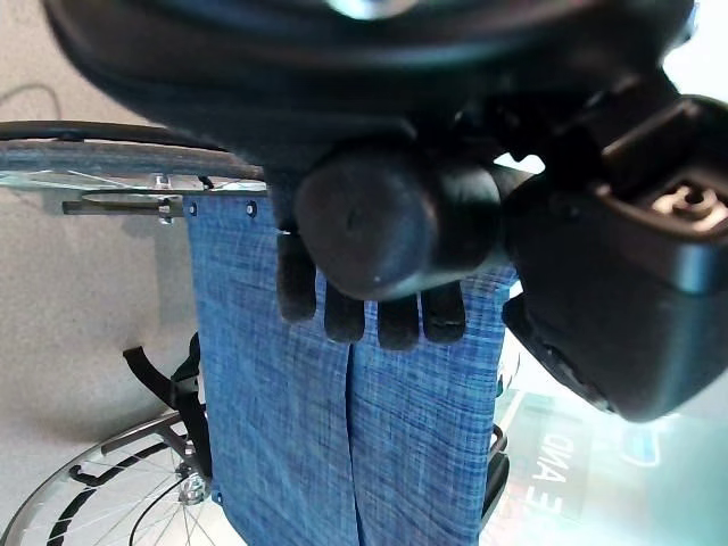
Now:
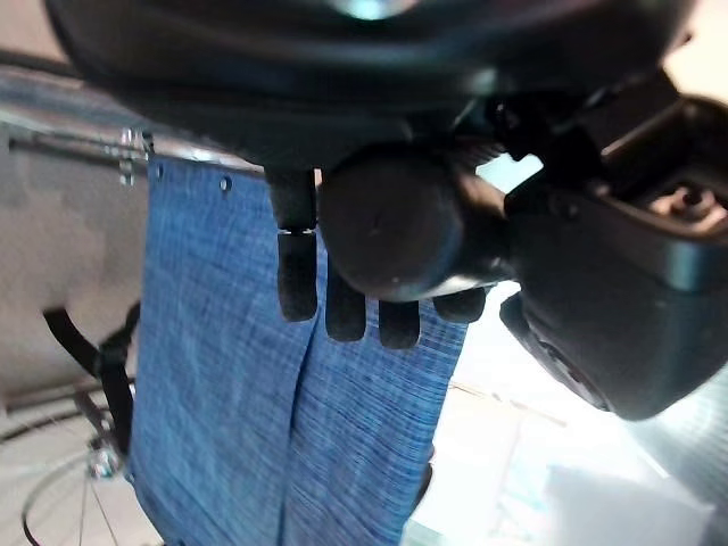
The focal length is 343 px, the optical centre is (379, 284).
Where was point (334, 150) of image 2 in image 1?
on the gripper
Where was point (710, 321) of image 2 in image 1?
on the gripper
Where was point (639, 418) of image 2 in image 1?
on the gripper
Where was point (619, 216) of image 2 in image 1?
on the gripper
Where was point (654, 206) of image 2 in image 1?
on the gripper
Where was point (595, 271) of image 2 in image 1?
on the gripper
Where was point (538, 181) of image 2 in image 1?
on the gripper
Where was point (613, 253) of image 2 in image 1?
on the gripper
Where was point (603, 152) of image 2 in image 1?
on the gripper
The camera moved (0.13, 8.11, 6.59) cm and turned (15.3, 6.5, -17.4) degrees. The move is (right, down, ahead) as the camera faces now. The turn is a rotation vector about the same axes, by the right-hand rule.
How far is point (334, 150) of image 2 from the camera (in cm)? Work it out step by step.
In image 1: it moves with the camera, so can't triangulate
Depth by eye ≈ 6.6 cm
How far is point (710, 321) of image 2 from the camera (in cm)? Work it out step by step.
In image 1: it moves with the camera, so can't triangulate
Depth by eye ≈ 4.8 cm
